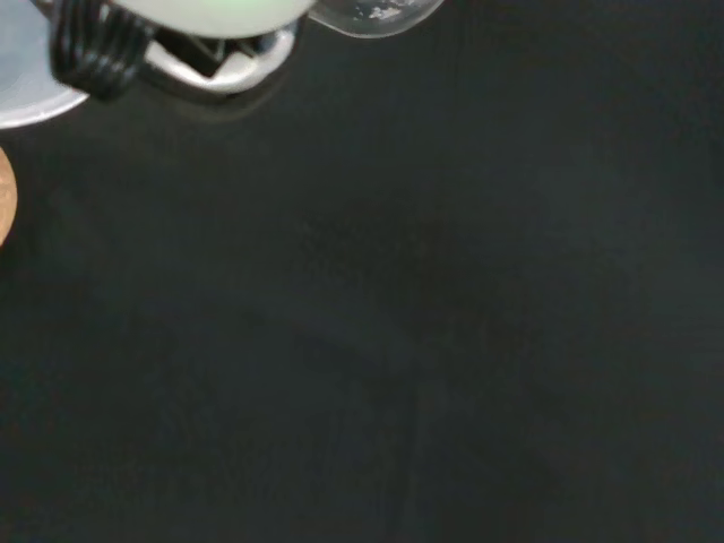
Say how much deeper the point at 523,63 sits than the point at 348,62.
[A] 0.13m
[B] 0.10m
A
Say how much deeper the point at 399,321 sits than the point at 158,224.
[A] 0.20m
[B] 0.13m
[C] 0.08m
C
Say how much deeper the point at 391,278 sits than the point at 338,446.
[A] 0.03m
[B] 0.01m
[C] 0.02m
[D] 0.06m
D
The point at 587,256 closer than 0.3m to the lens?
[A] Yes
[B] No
B
